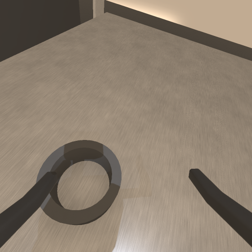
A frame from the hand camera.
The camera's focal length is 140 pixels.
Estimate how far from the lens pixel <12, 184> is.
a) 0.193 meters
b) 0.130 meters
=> a
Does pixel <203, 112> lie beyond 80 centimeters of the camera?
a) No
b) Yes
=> a
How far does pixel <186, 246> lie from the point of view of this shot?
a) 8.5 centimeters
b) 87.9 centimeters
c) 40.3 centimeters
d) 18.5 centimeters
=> d
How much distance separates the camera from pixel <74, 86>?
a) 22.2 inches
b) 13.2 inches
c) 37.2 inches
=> b
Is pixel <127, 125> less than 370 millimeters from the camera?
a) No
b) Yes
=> b
